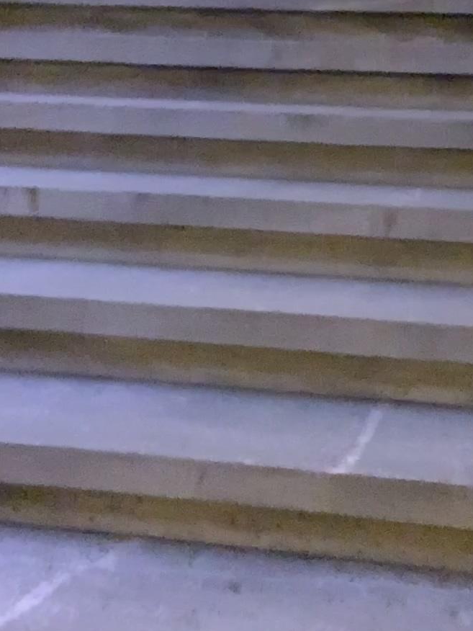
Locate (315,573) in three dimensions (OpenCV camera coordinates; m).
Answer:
(0.11, 0.37, 1.68)

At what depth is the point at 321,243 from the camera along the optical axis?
7.62 feet

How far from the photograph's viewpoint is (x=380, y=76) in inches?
111

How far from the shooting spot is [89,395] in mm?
1967

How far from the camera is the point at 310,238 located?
233 cm

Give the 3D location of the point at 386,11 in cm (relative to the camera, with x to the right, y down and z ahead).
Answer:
(39, -80, 299)

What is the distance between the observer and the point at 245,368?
2048 millimetres

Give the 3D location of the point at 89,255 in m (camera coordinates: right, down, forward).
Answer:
(-0.29, -0.12, 2.32)

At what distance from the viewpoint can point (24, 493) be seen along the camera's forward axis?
6.16 ft

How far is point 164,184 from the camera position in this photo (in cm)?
237

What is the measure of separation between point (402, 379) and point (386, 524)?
365 mm

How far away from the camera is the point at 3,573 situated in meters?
1.66

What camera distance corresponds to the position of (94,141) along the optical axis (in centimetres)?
273
